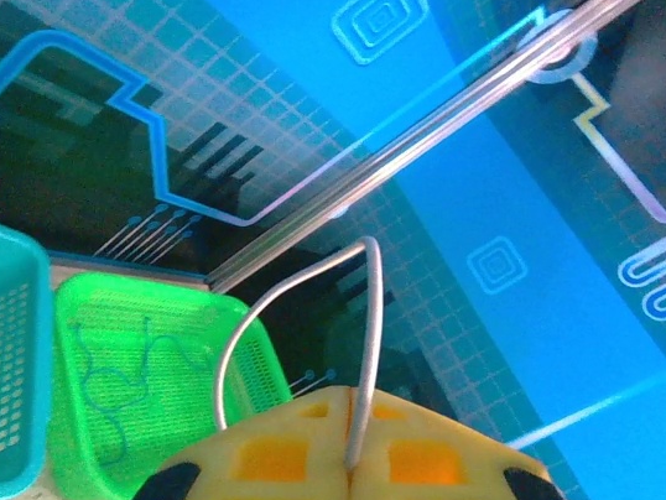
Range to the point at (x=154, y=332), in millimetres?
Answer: About 715 millimetres.
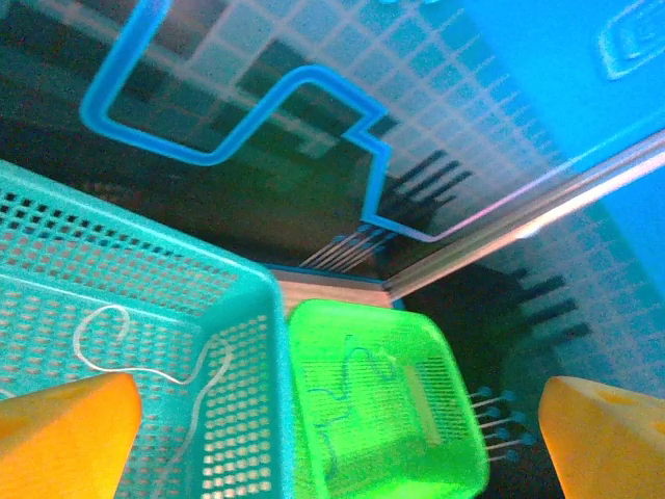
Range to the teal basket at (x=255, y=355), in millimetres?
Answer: About 416 millimetres.
